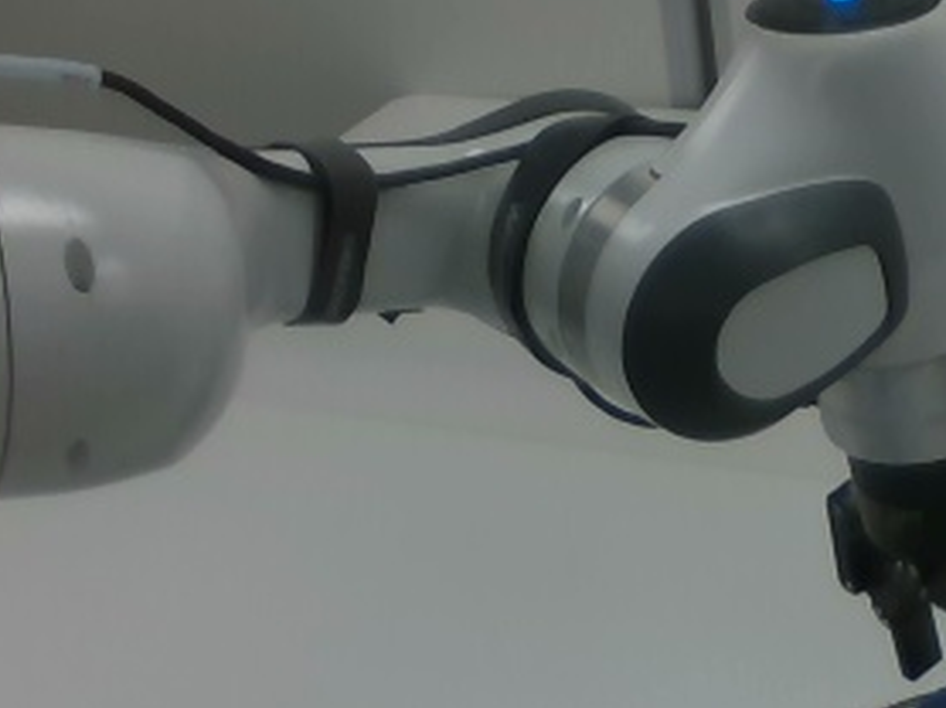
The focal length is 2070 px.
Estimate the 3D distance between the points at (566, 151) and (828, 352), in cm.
12.6
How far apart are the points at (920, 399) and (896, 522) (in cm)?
6.9
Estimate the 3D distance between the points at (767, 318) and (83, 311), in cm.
23.6
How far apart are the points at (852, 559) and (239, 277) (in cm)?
38.2
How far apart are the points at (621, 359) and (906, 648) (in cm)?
29.1
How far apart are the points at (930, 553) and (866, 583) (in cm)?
10.9
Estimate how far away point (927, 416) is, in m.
0.786
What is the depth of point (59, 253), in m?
0.572
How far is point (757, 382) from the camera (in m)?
0.714
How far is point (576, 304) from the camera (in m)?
0.724
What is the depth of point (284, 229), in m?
0.721
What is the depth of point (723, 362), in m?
0.705
